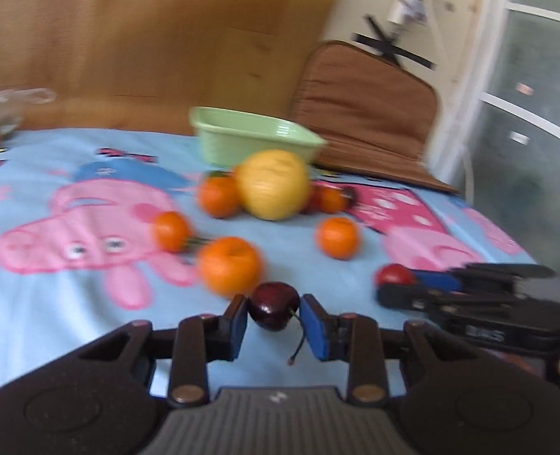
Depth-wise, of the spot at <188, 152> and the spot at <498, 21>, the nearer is the spot at <188, 152>.
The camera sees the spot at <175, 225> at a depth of 8.2 inches.
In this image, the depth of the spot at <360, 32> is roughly 20.3 inches.
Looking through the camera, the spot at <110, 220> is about 9.0 inches away.
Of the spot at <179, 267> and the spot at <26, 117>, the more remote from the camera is the spot at <26, 117>.
